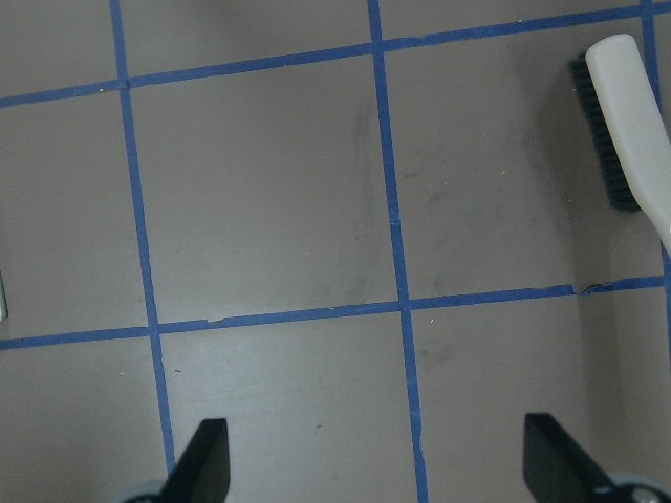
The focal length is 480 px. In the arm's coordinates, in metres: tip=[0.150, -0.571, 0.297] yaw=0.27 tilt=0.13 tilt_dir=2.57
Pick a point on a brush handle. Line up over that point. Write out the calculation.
Brush handle: pixel (627, 104)
Where the gripper would land: (379, 313)
Error right in the picture ≈ 0.198 m
Error up in the picture ≈ 0.170 m
Picture right, in the arm's axes = (cos(yaw), sin(yaw)) = (cos(0.27), sin(0.27)) = (0.964, 0.267)
Picture up, in the arm's axes = (-sin(yaw), cos(yaw)) = (-0.267, 0.964)
Move = error right · picture right + error up · picture up = 0.198 · (0.964, 0.267) + 0.170 · (-0.267, 0.964) = (0.145, 0.217) m
New position = tip + move = (0.150, -0.571) + (0.145, 0.217) = (0.295, -0.354) m
Length of the move = √(0.145² + 0.217²) = 0.261 m
Lined up before moving (within 0.02 m)? 0.261 ≥ 0.02, so no
